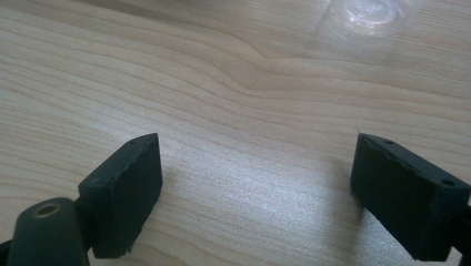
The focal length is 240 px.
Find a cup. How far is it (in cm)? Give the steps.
Pixel: (378, 18)
Endpoints: (333, 17), (411, 17)
Size in the image = 411 - 333 = 78 px
True size ~ 4.9 cm
Distance from the camera = focal length * true size / size in the image = 240 * 4.9 / 78 = 15.1 cm
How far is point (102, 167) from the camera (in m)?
0.067
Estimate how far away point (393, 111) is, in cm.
11.9
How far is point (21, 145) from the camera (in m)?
0.112
